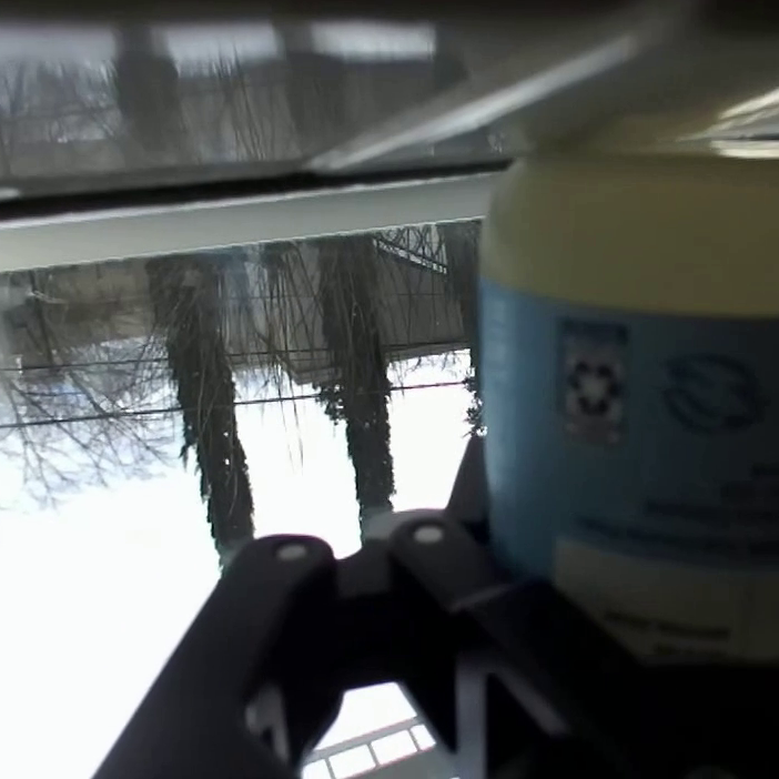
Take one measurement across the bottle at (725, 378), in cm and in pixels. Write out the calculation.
Physical size ≈ 5.8 cm
Edge pixels: (725, 154), (725, 659)
Size in the image = 659 − 154 = 505 px
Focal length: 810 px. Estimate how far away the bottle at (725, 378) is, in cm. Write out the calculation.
Distance = focal length × physical size / size in the image = 810 × 5.8 / 505 = 9.3 cm
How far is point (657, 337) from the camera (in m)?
0.09
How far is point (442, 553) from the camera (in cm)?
11.5
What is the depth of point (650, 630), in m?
0.10
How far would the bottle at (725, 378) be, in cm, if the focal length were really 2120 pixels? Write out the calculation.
Distance = focal length × physical size / size in the image = 2120 × 5.8 / 505 = 24.3 cm
